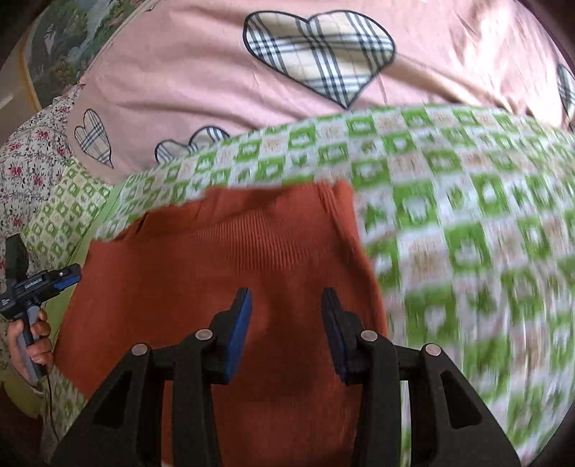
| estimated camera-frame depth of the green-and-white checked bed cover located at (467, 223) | 13.9 centimeters |
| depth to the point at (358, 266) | 15.2 centimeters |
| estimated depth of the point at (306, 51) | 22.6 centimeters |
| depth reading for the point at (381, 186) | 19.2 centimeters |
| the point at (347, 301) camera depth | 14.5 centimeters |
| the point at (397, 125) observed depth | 22.9 centimeters |
